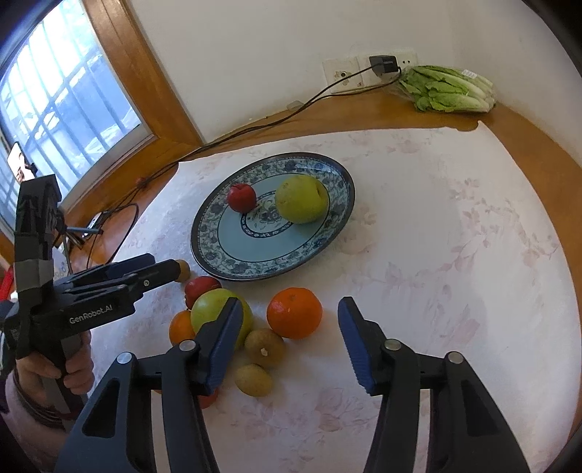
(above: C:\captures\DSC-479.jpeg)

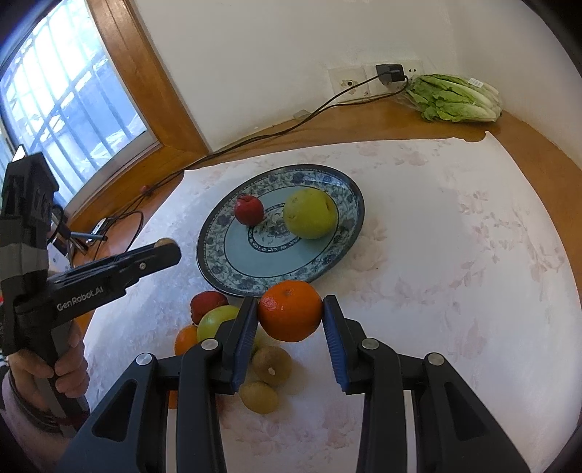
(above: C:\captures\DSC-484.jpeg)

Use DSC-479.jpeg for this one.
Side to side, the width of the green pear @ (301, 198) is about 1.9 inches.
